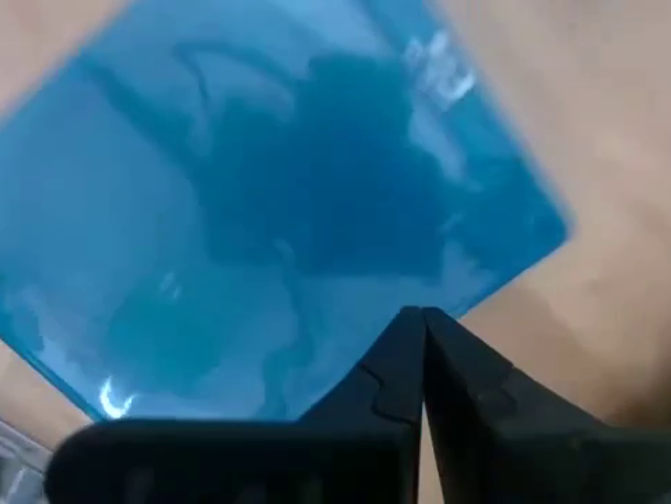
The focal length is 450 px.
In the end effector frame, the vertical misalignment between the approach axis and the blue case located at <252, 182> is two centimetres up.
The side-to-side move that centers the gripper on the blue case located at <252, 182> is five centimetres to the left.
Measured along the approach axis, the fingertips are short of the blue case located at <252, 182> by six centimetres.
